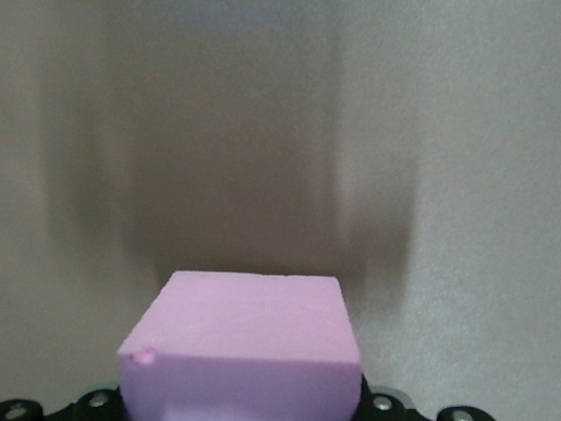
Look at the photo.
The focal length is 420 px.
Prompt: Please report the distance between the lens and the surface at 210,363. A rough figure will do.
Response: 0.11m

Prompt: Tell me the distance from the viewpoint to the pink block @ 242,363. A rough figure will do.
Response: 0.11m

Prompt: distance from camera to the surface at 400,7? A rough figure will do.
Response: 0.14m

